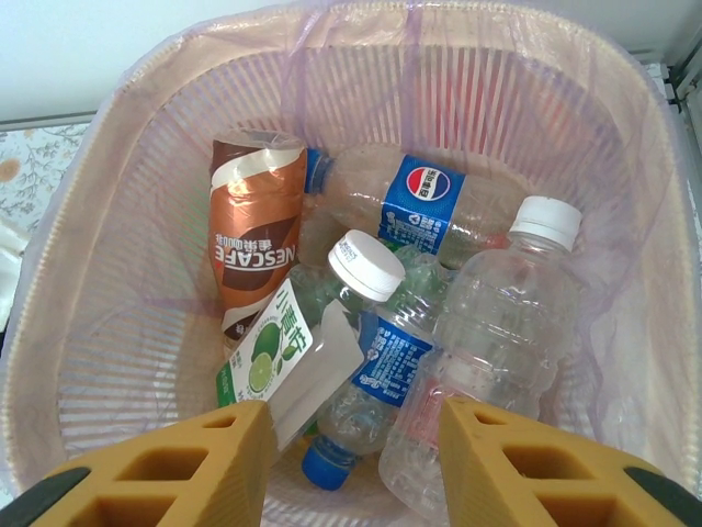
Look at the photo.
Q1. Counting pixel rows from the top of the image, which of the white cap @ (364,264) or the blue cap @ (327,471) has the higher row index?
(A) the blue cap (B) the white cap
A1. (A) the blue cap

Q2. If y coordinates were measured upward from the bottom edge of the photo, which of the blue cap @ (327,471) or the white cap @ (364,264) would have the smaller y?
(A) the blue cap (B) the white cap
A2. (A) the blue cap

